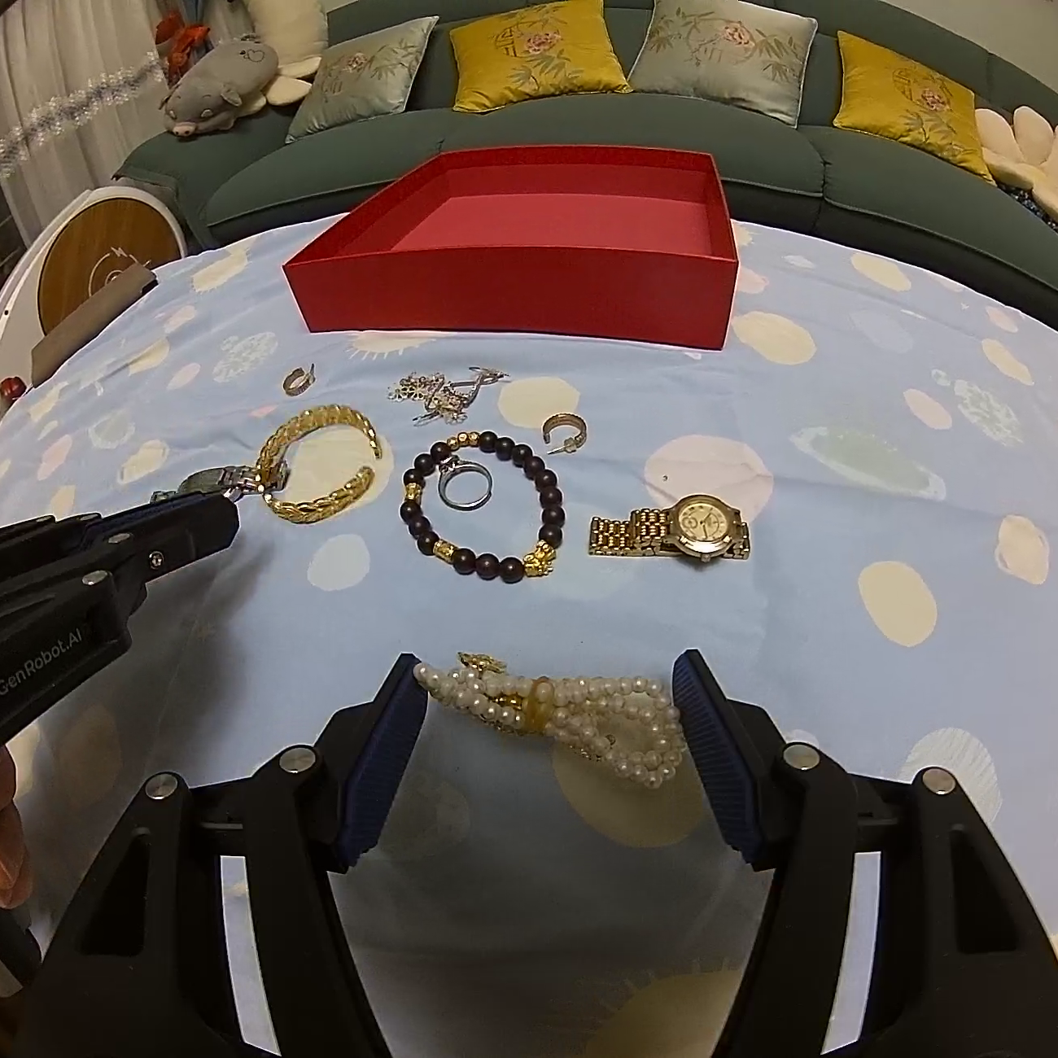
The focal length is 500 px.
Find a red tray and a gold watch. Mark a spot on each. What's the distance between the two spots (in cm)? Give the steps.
Red tray: at (601, 255), depth ≈ 19.5 cm
Gold watch: at (706, 531), depth ≈ 15.4 cm
Offset across the image ≈ 12.3 cm
Depth offset = 19.5 - 15.4 = 4.1 cm
Straight-line distance = sqrt(offset across the image^2 + depth offset^2) = sqrt(12.3^2 + 4.1^2) = 13.0 cm
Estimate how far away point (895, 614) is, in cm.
13.9
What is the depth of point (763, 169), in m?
0.631
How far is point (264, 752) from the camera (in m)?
0.130
